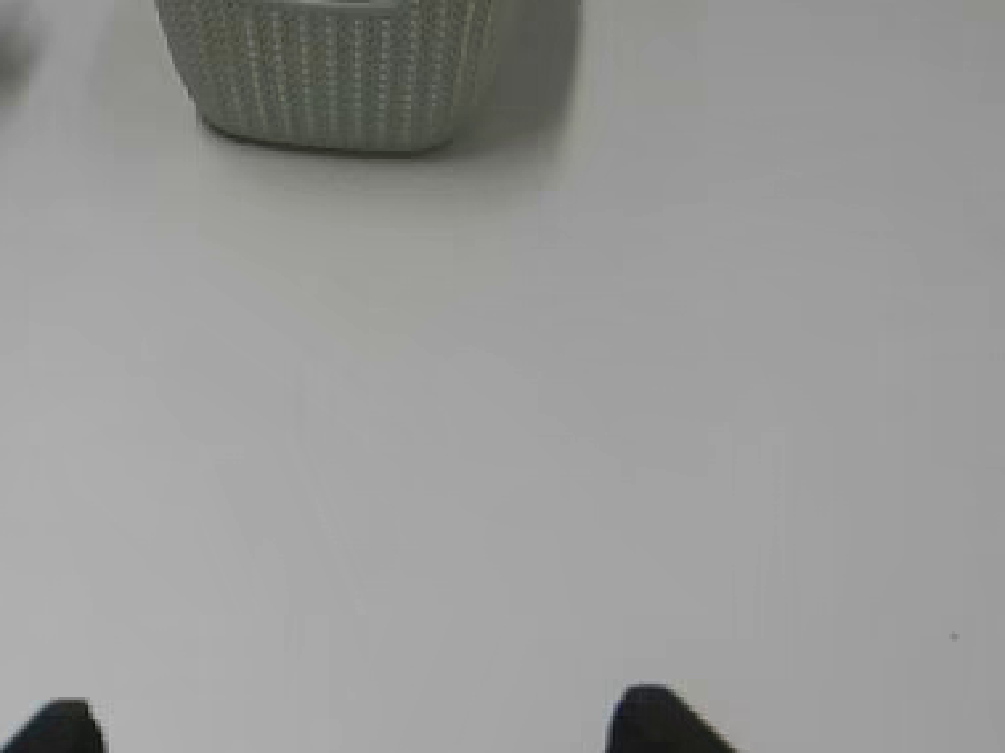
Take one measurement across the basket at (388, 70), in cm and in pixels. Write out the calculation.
Physical size ≈ 12.8 cm
Edge pixels: (171, 45), (499, 45)
Size in pixels = 499 − 171 = 328 px
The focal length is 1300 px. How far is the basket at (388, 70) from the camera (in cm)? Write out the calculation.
Distance = focal length × physical size / size in pixels = 1300 × 12.8 / 328 = 50.7 cm
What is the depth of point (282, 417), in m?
0.442
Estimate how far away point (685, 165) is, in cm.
52.9
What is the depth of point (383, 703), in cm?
37.1
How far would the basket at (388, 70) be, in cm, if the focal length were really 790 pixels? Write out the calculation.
Distance = focal length × physical size / size in pixels = 790 × 12.8 / 328 = 30.8 cm
